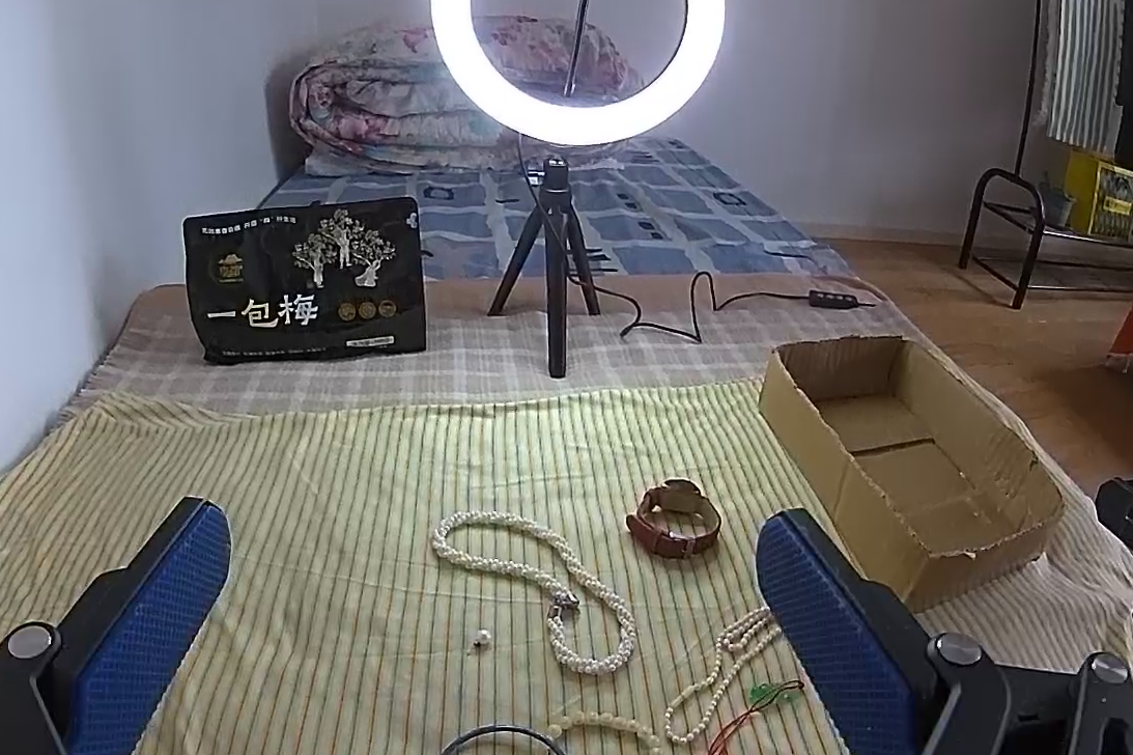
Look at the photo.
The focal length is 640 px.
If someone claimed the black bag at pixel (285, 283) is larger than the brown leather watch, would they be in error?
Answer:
No
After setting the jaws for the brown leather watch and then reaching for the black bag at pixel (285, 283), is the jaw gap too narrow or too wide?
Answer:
Too narrow
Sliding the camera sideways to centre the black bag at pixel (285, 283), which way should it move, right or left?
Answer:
Left
